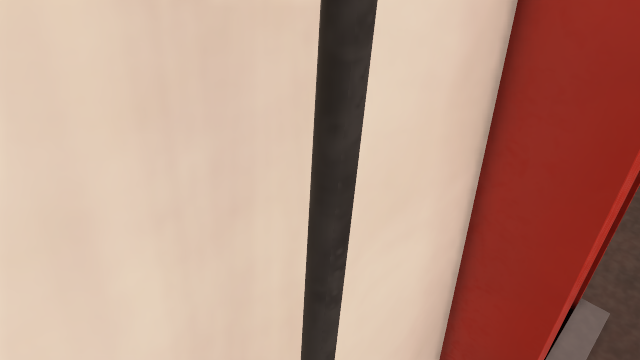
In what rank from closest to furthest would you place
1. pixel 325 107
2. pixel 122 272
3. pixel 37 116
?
pixel 325 107
pixel 37 116
pixel 122 272

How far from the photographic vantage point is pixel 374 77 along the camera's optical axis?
0.485 meters

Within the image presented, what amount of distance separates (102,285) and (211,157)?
0.112 meters

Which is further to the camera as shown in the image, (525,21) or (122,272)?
(525,21)

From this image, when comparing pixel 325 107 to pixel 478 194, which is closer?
pixel 325 107

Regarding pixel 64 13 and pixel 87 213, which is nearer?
pixel 64 13

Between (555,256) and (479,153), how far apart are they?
0.770ft

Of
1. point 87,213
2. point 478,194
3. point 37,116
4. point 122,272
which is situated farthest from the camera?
point 478,194

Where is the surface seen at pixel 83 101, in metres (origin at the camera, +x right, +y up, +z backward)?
(-0.126, 0.042, -0.268)

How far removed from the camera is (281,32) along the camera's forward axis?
0.361m

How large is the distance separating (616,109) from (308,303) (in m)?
0.572

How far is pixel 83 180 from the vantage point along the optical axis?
0.947 feet

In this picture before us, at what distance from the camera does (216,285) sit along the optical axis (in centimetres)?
43.1

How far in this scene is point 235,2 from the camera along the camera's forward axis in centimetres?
31.8

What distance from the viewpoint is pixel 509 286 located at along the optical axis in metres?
1.010

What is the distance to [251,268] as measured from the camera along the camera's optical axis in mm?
462

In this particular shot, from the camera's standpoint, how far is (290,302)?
1.804ft

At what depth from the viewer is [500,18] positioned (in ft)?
2.180

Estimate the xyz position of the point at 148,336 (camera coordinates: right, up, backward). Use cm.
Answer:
(-13.3, -12.1, -39.1)

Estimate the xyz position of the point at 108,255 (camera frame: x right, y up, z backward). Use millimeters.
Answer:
(-137, -49, -326)

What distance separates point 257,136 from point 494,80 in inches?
19.16

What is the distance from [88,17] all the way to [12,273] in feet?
0.480

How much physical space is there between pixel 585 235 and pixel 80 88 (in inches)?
31.45
